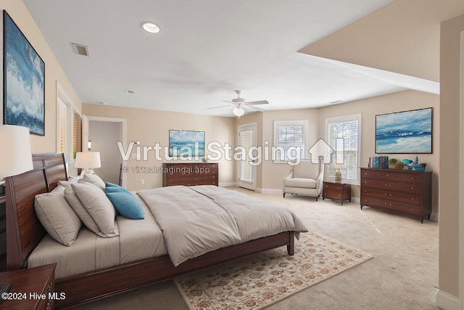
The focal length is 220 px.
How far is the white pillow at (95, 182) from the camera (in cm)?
272.5
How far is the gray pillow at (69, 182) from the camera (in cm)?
235.6
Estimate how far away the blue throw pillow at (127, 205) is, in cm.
220.7
